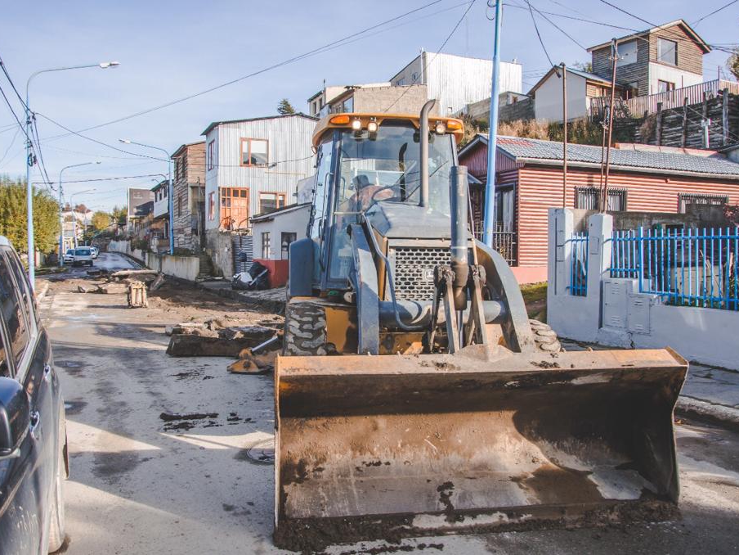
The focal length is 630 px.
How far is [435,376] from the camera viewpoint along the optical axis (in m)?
3.83

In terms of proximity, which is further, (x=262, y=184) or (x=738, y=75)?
(x=738, y=75)

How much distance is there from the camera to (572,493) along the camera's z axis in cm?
405

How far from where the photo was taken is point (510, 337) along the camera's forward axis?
491 centimetres

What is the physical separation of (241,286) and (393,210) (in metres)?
20.7

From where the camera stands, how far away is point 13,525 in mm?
2010

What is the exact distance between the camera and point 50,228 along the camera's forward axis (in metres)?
44.7

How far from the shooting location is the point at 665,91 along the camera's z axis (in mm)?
37625

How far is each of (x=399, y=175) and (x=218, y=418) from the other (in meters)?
3.10

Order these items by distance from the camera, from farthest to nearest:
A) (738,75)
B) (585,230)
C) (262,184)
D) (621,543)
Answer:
(738,75) > (262,184) > (585,230) > (621,543)

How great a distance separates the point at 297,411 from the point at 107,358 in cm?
741

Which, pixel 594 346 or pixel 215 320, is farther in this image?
pixel 215 320

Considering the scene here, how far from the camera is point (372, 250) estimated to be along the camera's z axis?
5.65 m

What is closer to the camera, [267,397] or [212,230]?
[267,397]

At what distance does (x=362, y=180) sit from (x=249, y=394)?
2811 mm

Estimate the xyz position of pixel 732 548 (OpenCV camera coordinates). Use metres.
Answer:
(2.09, 1.55, 3.65)

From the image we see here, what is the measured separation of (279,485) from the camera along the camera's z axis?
12.1 feet

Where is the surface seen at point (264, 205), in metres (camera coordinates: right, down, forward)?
(-6.19, -4.26, 37.37)

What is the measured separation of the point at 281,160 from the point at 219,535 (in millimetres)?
34541

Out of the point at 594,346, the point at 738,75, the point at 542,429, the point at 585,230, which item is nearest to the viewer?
the point at 542,429

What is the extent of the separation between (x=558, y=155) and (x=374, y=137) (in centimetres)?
1507

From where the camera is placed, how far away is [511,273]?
5.17 metres

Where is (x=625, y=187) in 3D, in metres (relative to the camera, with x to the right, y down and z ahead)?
(8.47, -2.99, 20.97)
